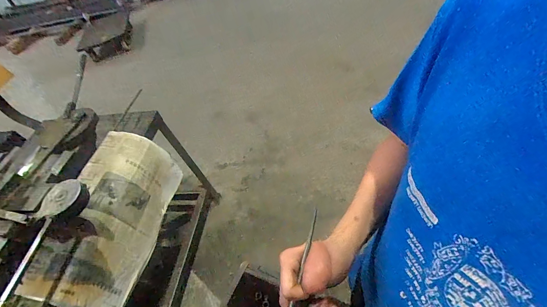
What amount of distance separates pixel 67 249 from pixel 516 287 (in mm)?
966

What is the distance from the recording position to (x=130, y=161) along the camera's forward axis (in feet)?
3.096

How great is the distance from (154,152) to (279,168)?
0.865m

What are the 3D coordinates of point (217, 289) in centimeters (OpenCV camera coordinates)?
(-27.0, 65.8, 133.9)

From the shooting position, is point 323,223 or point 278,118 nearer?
point 323,223

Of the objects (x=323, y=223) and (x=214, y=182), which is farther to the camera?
(x=214, y=182)

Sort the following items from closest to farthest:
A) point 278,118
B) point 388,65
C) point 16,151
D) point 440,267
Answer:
1. point 440,267
2. point 16,151
3. point 388,65
4. point 278,118

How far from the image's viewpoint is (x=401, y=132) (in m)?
0.368

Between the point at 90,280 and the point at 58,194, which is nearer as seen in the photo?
the point at 58,194

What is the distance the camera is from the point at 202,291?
1.342 meters

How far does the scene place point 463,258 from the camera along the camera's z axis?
0.216 metres

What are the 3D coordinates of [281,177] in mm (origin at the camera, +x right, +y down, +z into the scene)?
(46, 145, 1689)

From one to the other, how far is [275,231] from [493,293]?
129.3 centimetres

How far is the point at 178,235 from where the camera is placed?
5.057ft

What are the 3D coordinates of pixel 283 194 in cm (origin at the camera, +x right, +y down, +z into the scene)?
(5.8, 23.8, 159.3)

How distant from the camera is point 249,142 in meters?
1.954

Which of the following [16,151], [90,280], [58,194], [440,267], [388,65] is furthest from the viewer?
[388,65]

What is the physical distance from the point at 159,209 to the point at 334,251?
0.877 meters

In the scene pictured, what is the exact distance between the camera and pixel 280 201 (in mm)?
1565

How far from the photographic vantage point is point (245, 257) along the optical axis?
4.606ft

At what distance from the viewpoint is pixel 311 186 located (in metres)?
1.591

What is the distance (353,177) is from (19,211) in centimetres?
142.7

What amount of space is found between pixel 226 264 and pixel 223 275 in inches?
2.06
